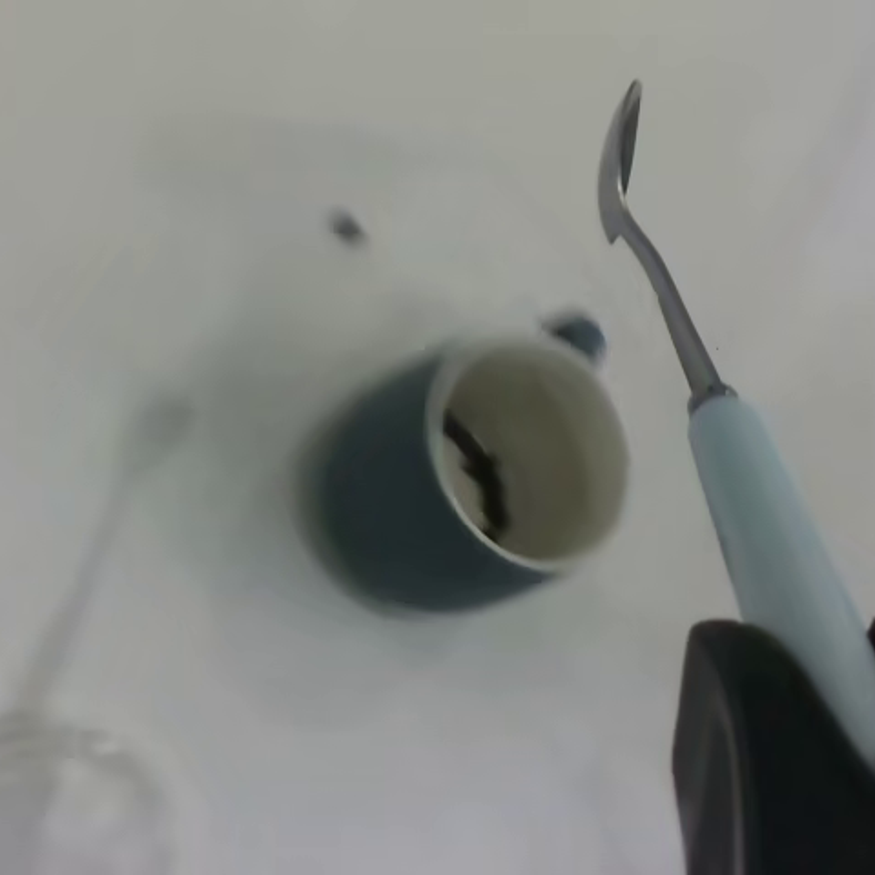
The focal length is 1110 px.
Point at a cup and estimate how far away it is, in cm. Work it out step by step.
Location: (469, 482)
Opposite edges: (315, 509), (624, 438)
Span in the image = √((624 − 315)² + (509 − 438)²) = 317 px
Actual span ≈ 12.3 cm
Distance = focal length × actual span / span in the image = 1110 × 12.3 / 317 = 43.1 cm
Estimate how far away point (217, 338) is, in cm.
43.6
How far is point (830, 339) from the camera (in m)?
0.596
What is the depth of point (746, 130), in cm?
60.8
